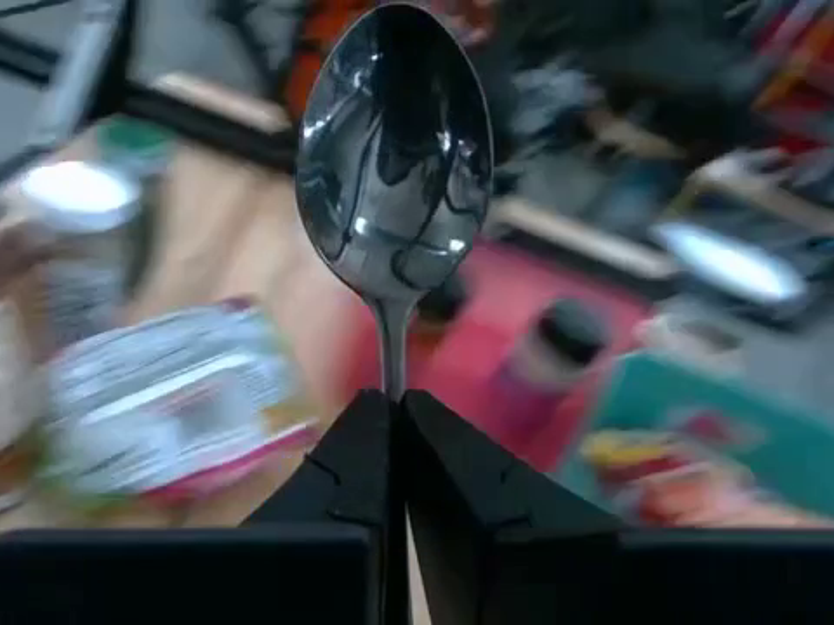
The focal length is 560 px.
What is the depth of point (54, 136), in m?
0.504
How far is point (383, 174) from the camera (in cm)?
10.9
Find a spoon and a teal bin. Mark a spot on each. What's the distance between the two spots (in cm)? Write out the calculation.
Spoon: at (393, 167), depth ≈ 10.8 cm
Teal bin: at (810, 462), depth ≈ 31.5 cm
Offset across the image ≈ 28.1 cm
Depth offset = 31.5 − 10.8 = 20.7 cm
Straight-line distance = √(offset across the image² + depth offset²) = √(28.1² + 20.7²) = 34.9 cm
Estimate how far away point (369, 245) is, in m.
0.109
